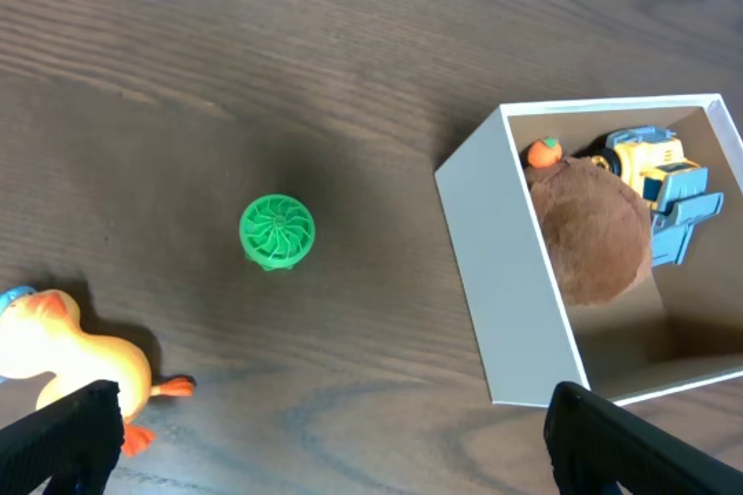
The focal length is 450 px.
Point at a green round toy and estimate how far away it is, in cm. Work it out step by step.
Pixel: (277, 227)
Edge pixels: (249, 205), (302, 258)
Apparent size = sqrt((302 - 249)^2 + (258 - 205)^2) = 75 px
Actual size: about 5.1 cm
Distance = focal length * actual size / apparent size = 450 * 5.1 / 75 = 30.6 cm
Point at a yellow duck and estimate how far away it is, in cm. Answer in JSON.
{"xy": [26, 341], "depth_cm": 24.1}
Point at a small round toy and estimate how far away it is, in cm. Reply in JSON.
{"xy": [546, 150], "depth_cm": 32.9}
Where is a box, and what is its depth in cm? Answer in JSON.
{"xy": [672, 338], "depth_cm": 37.3}
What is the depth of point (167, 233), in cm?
31.6
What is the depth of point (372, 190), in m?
0.358
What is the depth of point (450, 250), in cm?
35.7
